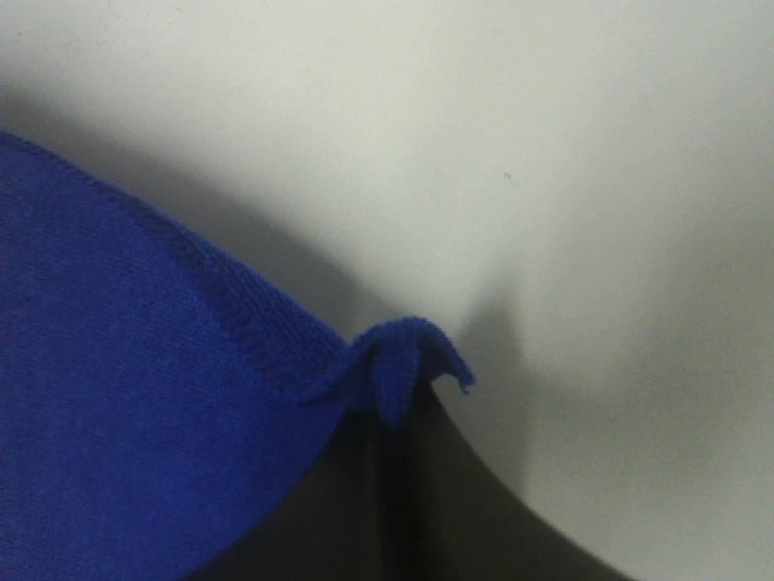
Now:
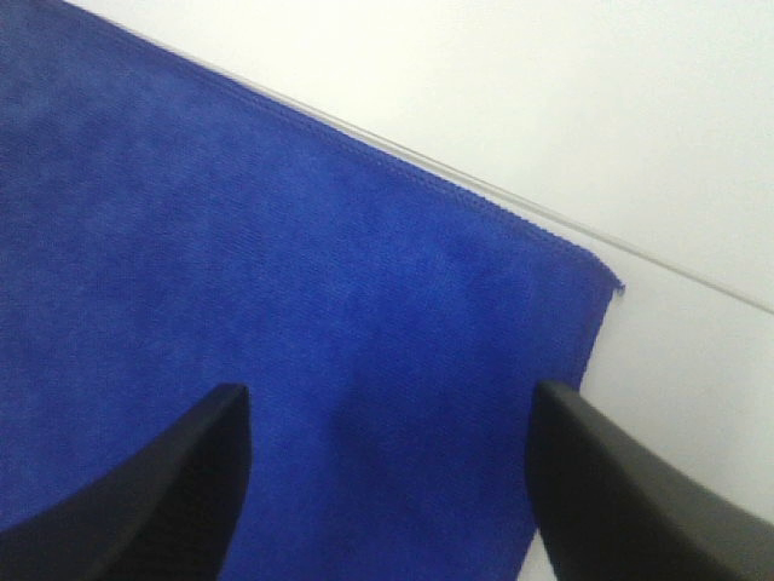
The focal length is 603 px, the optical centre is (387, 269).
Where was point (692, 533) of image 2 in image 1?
on the gripper
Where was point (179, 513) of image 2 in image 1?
on the gripper
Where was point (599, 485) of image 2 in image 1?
on the gripper
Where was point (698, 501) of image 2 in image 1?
on the gripper
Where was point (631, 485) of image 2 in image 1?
on the gripper
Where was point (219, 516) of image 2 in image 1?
on the gripper
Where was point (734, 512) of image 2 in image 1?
on the gripper
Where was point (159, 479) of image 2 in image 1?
on the gripper
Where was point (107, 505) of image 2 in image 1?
on the gripper
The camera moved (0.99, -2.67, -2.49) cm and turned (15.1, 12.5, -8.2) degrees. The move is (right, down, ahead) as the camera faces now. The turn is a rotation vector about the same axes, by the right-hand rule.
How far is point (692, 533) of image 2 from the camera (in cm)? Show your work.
Same point in image 1: it moves with the camera, so can't triangulate
Estimated depth ≈ 6.9 cm
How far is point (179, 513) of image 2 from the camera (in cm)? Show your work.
Same point in image 1: it moves with the camera, so can't triangulate
Estimated depth ≈ 8.3 cm
